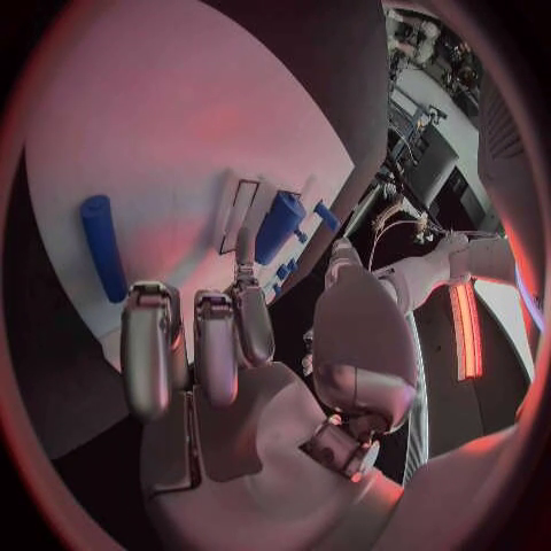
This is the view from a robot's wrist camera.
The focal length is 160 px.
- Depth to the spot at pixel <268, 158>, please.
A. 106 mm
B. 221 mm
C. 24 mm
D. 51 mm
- A
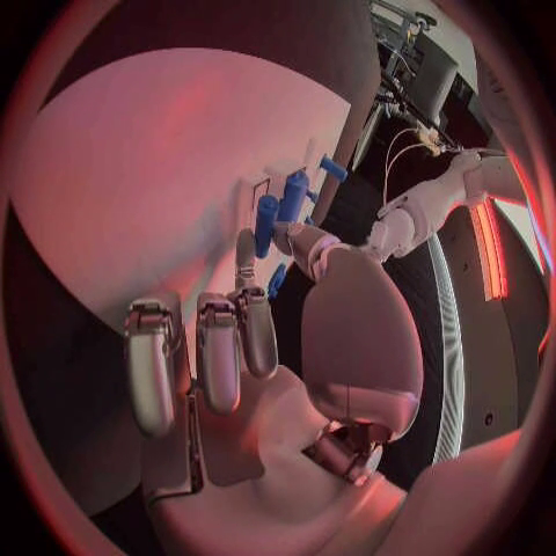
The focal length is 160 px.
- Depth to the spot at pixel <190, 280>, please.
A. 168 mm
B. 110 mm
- B
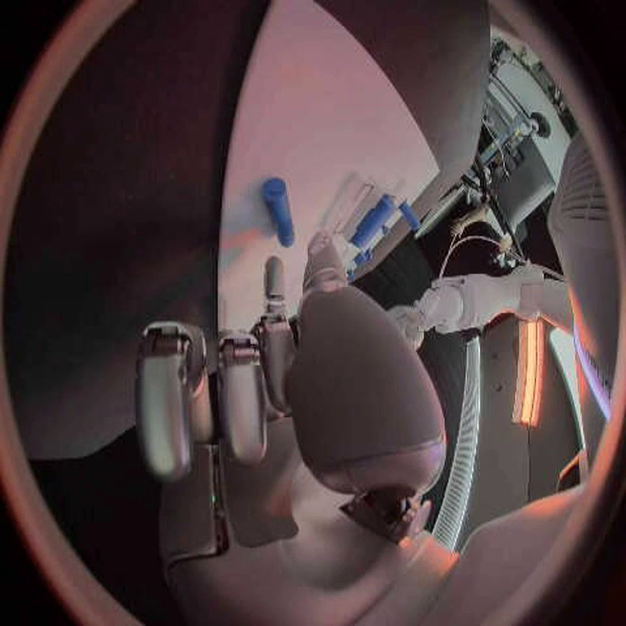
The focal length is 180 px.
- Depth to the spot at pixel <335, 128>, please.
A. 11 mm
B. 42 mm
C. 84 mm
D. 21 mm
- C
